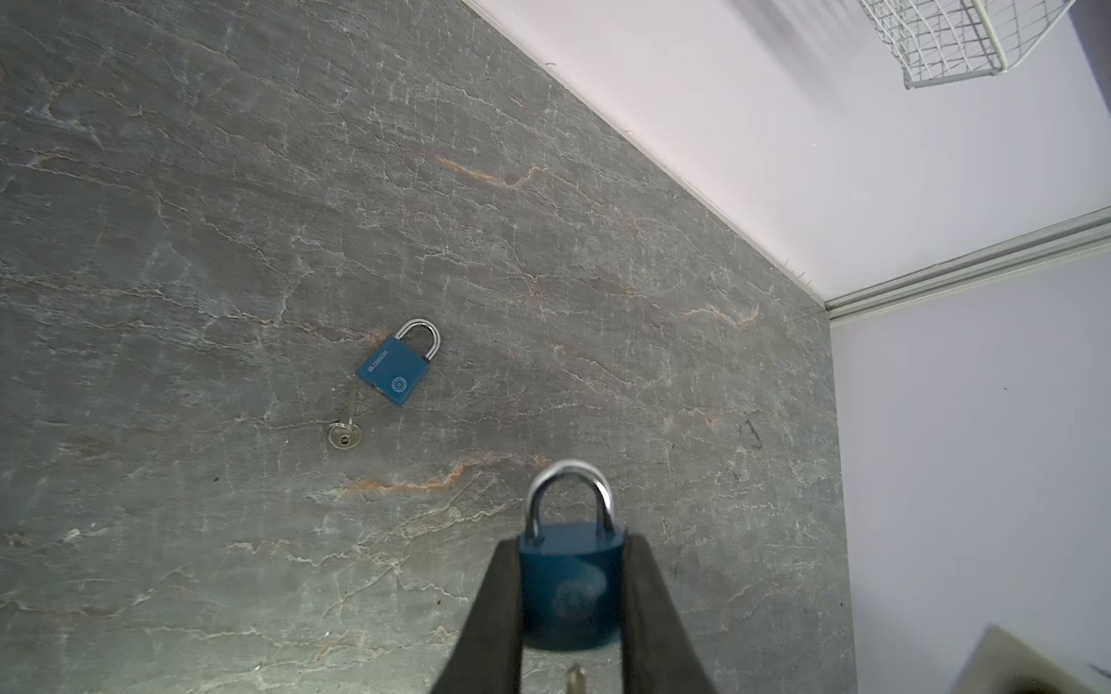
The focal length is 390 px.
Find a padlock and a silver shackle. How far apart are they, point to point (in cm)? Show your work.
Padlock: at (569, 553), depth ~ 8.3 cm
Silver shackle: at (569, 468), depth ~ 9.0 cm
Difference in the image plane ~ 1.5 cm
Depth difference = 9.0 - 8.3 = 0.7 cm
Straight-line distance = sqrt(difference in the image plane**2 + depth difference**2) = sqrt(1.5**2 + 0.7**2) = 1.7 cm
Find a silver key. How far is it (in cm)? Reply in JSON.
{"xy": [345, 435], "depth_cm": 26.5}
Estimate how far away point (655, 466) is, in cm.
41.1
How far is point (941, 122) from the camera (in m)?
0.466
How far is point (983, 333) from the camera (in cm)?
57.4
